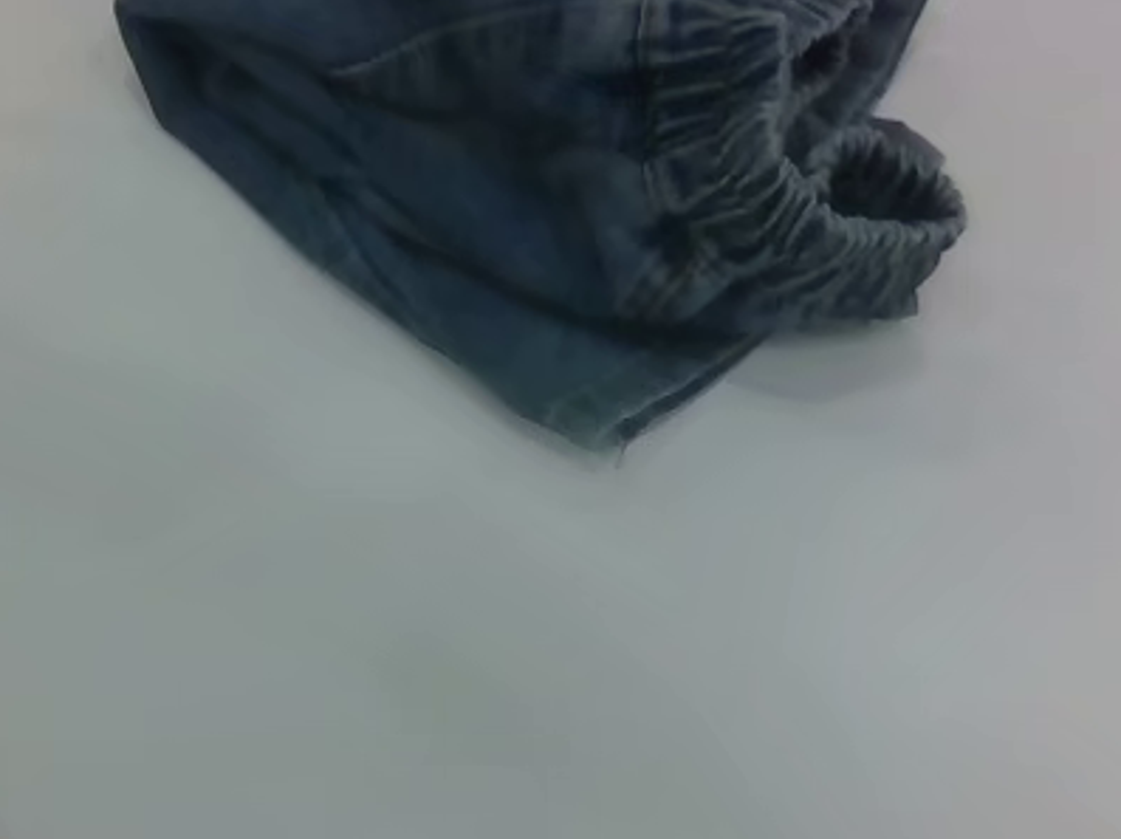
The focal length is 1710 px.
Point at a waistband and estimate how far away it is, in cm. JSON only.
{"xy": [803, 173], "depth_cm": 49.1}
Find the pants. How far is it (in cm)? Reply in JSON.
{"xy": [523, 173], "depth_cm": 54.2}
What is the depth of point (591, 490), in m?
0.520
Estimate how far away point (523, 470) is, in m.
0.524
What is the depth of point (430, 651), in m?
0.488
